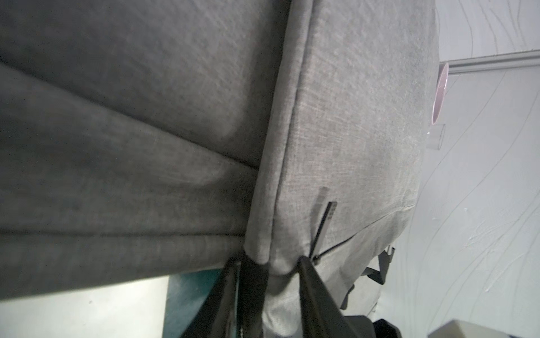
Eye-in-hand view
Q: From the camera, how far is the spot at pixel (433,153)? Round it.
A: 25 inches
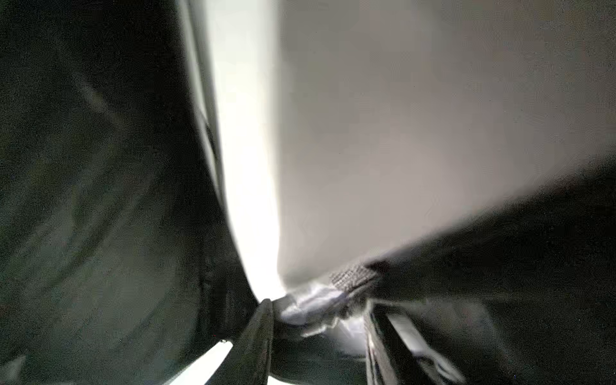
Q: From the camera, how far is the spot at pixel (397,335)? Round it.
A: 3 inches
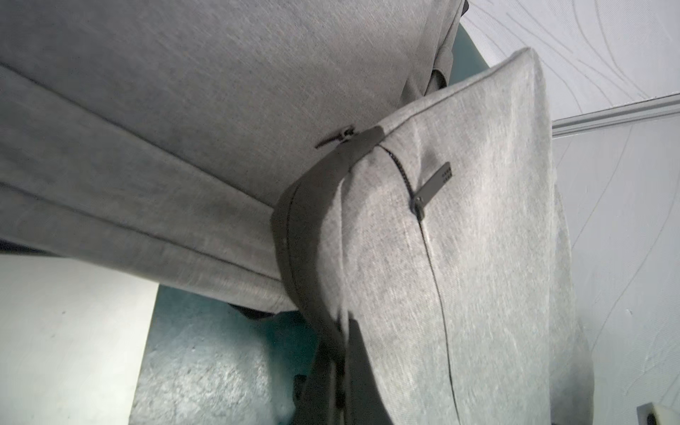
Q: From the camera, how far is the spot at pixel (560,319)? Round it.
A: 12 inches
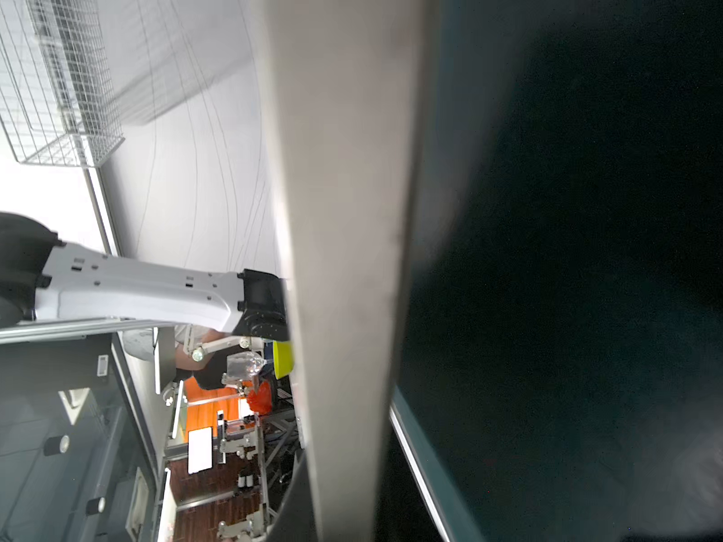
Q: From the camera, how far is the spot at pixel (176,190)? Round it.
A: 23 inches
